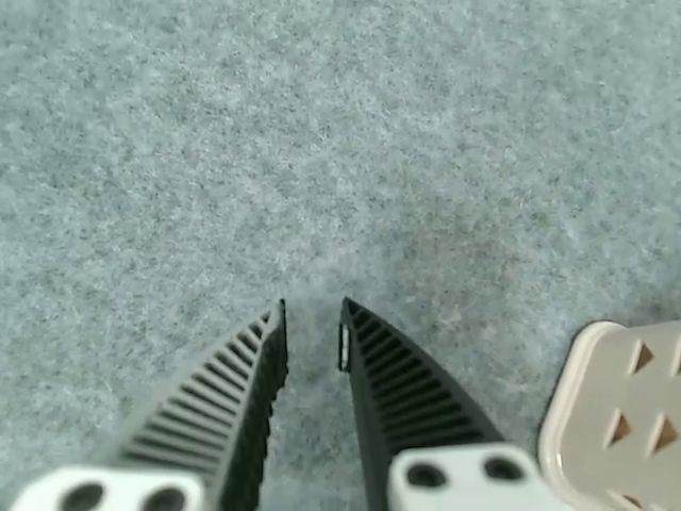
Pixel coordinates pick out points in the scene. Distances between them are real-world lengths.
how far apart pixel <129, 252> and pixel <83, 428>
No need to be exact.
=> 5 cm
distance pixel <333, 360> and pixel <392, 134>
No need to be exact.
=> 8 cm
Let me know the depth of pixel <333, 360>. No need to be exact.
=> 16 cm
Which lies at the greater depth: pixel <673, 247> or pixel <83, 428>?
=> pixel <673, 247>
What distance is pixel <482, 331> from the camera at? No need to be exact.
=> 17 cm
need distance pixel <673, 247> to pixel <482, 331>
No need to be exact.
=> 9 cm
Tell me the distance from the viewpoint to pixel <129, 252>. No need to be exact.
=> 15 cm
